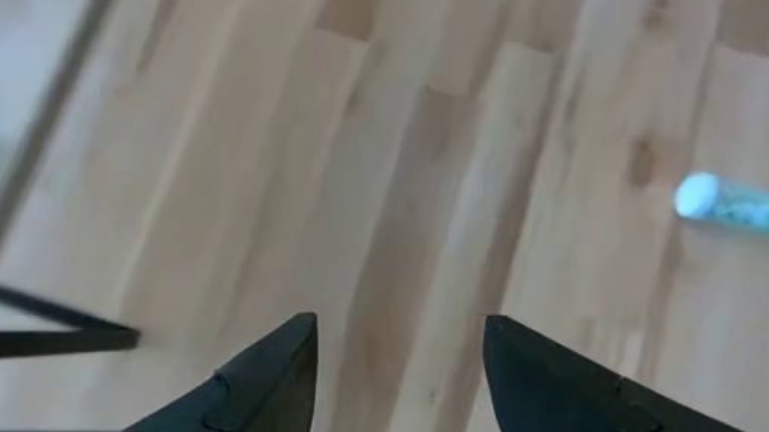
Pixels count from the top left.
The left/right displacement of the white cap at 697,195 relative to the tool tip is 7 inches right.
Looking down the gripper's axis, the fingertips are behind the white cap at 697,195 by 8 inches.
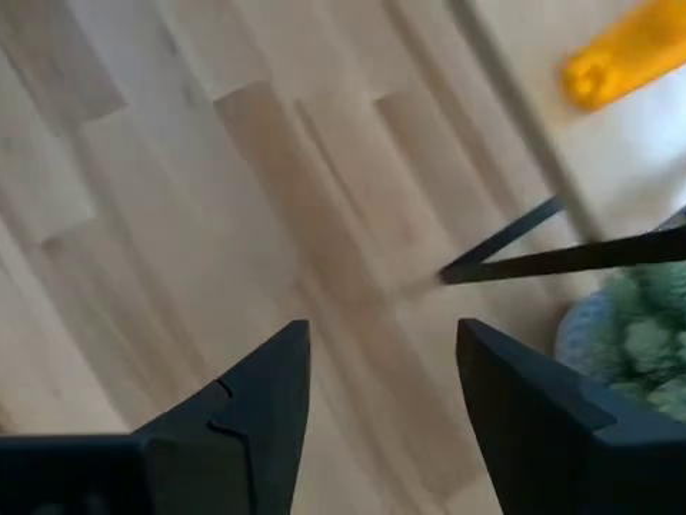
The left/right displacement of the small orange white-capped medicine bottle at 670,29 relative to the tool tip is 5 inches right.
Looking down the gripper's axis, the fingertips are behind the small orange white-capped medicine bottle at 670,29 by 4 inches.
